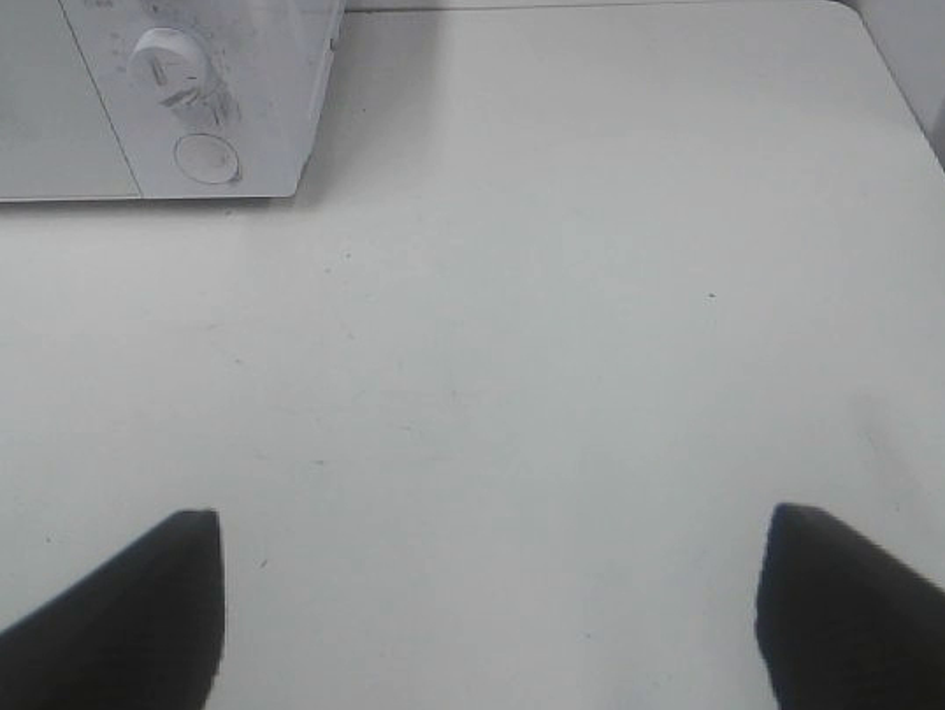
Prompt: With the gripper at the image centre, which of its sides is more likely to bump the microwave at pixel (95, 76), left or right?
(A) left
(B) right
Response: (A) left

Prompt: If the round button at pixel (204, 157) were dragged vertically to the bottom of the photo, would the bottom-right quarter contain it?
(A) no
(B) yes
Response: (A) no

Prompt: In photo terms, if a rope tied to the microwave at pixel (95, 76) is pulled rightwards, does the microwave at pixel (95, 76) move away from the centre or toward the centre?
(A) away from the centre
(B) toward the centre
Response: (B) toward the centre

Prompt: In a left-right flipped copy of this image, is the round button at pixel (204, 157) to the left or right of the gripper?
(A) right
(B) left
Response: (A) right

